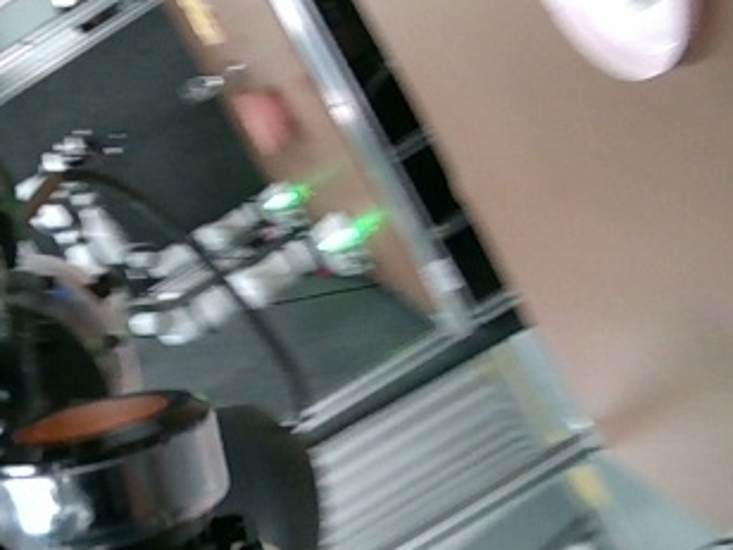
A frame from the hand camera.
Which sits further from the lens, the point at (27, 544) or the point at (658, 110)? It would be the point at (658, 110).
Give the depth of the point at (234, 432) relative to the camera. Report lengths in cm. It's 35.3 cm away.
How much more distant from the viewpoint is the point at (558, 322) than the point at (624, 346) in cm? Just about 19.9 cm.
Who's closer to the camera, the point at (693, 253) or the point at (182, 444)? That would be the point at (182, 444).
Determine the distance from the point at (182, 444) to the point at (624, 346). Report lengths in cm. It's about 110.0 cm.
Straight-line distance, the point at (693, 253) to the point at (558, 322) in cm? 50.4 cm
